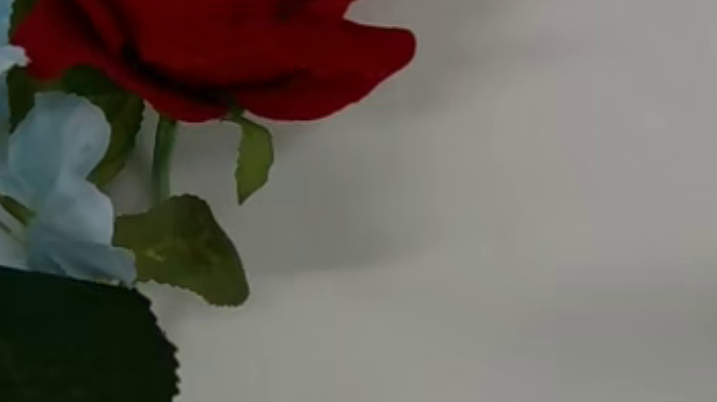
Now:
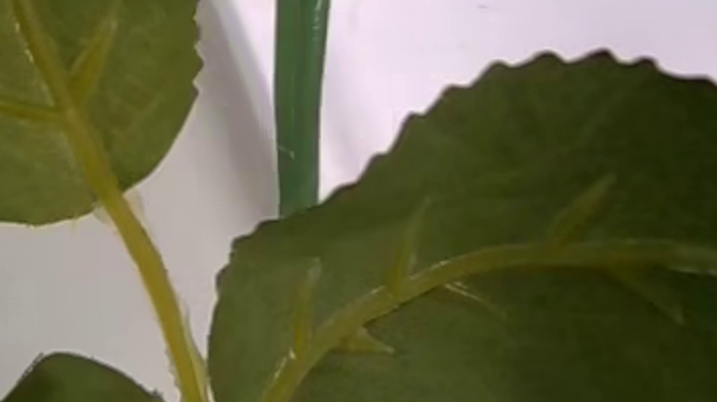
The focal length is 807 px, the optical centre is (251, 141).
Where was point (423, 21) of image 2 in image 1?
out of view
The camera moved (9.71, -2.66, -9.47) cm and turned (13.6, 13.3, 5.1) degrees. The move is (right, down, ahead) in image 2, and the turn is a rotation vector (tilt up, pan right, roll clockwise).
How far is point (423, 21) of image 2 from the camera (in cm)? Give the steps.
In image 1: out of view, so can't triangulate
Depth by eye ≈ 30.0 cm
